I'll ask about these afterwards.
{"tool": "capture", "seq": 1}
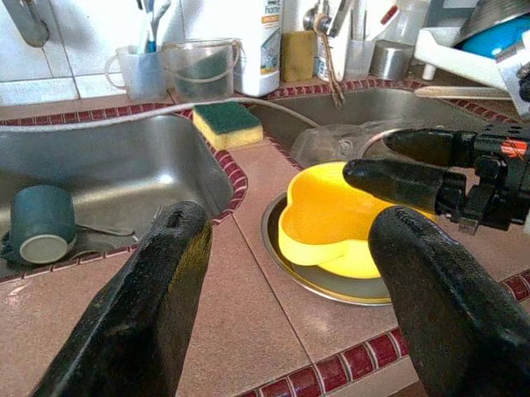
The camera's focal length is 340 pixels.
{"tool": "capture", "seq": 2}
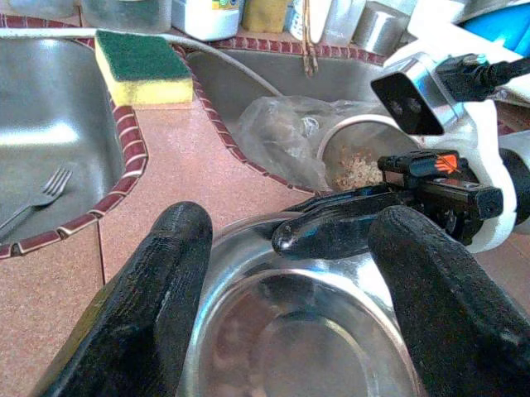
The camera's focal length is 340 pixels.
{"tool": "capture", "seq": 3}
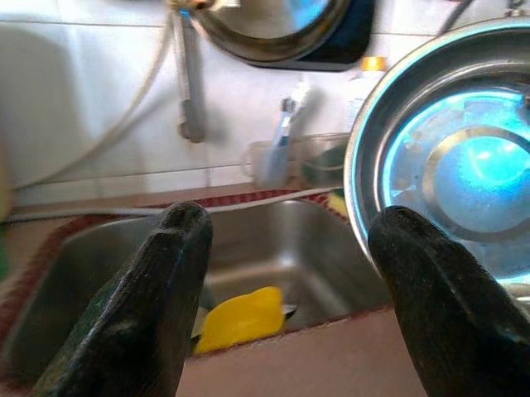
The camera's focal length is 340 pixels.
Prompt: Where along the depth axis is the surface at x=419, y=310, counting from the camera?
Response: Close to 75 millimetres.

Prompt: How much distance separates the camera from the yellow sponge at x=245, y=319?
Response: It's about 442 millimetres away.

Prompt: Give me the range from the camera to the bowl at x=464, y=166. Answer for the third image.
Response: 179 millimetres.

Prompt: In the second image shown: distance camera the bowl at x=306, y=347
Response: 162 millimetres, roughly.

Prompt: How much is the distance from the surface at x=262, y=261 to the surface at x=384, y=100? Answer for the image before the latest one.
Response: Looks like 109 millimetres.

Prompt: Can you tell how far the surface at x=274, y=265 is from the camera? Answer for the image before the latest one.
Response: The camera is 170 millimetres from the surface at x=274, y=265.

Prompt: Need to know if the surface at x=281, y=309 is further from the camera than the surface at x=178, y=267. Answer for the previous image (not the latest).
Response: yes

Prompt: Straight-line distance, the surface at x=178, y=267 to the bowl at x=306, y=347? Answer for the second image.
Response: Just about 114 millimetres.

